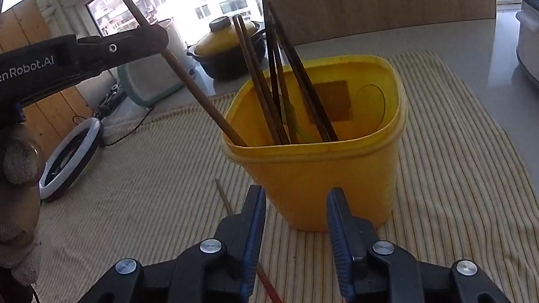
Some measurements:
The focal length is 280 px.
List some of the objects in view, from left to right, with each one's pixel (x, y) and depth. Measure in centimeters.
1. white ring light: [69, 173]; 43.2 cm
2. white plastic container: [146, 81]; 58.5 cm
3. yellow plastic bucket: [369, 122]; 27.7 cm

